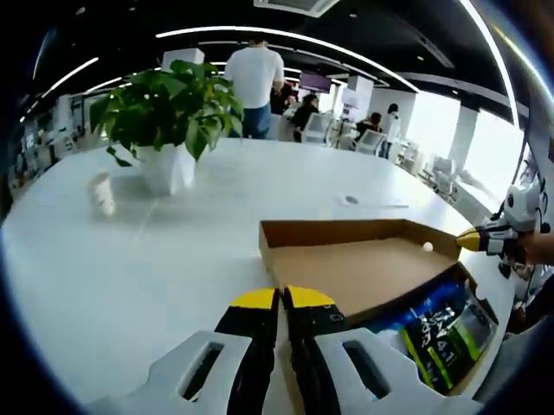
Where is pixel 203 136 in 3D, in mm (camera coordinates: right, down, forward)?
(-134, -120, 274)

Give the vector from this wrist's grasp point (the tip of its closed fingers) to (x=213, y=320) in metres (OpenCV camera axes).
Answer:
(-0.081, 0.085, 0.053)

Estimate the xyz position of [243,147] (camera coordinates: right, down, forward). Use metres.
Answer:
(-0.172, -0.260, 0.759)

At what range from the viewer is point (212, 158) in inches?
23.61

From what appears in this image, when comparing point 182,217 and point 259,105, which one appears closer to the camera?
point 182,217

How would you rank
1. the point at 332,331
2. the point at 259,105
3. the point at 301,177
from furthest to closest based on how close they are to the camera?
the point at 259,105
the point at 301,177
the point at 332,331

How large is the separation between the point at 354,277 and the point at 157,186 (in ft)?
1.41

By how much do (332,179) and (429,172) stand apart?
14.565 feet

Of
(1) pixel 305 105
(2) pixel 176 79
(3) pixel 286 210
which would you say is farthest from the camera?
(1) pixel 305 105

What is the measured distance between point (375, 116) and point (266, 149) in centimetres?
265.7

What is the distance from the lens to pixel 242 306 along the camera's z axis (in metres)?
0.08

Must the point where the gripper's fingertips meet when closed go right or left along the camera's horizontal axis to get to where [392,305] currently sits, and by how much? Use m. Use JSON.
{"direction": "right", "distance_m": 0.116}

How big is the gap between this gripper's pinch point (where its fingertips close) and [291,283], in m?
0.07

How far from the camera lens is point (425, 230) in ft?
0.88

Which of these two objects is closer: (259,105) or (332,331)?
(332,331)

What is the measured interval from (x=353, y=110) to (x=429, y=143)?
8.606 ft

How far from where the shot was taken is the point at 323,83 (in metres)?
2.71

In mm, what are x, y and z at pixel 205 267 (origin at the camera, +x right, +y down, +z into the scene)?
(-113, 89, 241)

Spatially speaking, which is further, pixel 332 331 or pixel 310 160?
pixel 310 160

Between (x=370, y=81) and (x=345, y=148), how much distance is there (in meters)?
4.06

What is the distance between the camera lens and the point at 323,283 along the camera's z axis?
0.599ft

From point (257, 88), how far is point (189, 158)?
1.18m

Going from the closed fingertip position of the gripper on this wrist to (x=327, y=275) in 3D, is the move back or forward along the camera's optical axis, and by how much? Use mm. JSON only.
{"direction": "forward", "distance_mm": 74}

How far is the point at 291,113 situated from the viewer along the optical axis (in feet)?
8.93

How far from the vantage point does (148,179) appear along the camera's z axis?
34.4 centimetres

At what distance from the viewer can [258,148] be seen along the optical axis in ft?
2.54

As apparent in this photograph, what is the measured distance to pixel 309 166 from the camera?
2.180 feet
